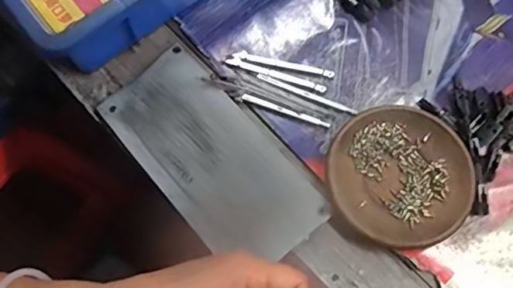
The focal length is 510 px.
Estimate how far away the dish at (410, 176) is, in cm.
41.7
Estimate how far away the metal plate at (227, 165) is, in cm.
42.6
